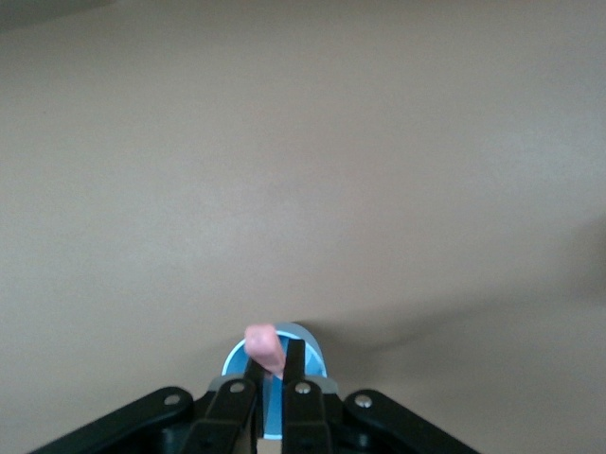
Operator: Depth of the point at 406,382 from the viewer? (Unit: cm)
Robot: Around 36.5cm
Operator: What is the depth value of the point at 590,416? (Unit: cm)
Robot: Around 35.3cm
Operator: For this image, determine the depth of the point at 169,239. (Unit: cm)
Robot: Around 39.0cm
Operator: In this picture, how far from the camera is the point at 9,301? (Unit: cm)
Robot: Around 39.4cm
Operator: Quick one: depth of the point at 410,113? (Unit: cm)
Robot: Around 38.8cm
